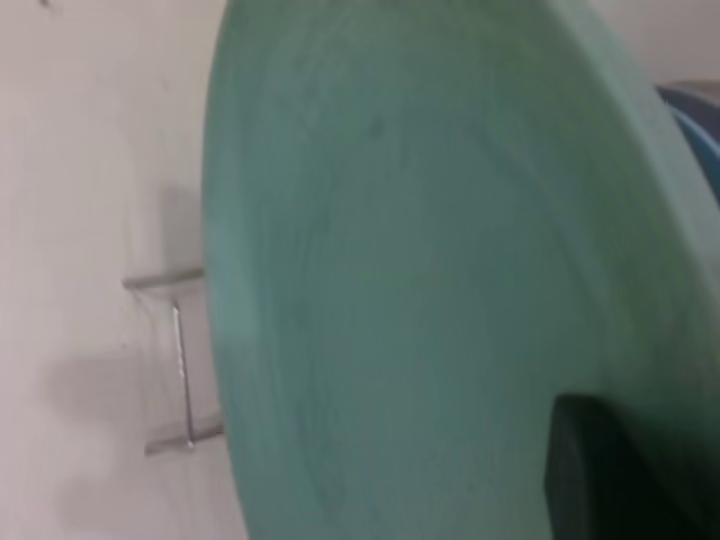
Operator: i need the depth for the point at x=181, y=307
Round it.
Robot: 37 centimeters, roughly.
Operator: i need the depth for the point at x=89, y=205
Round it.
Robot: 36 centimeters, roughly.
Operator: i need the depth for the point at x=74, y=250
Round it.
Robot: 35 centimeters, roughly.
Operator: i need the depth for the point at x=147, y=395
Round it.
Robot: 36 centimeters, roughly.
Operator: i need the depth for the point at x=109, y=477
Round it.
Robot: 35 centimeters, roughly.
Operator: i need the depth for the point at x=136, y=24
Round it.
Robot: 38 centimeters, roughly.
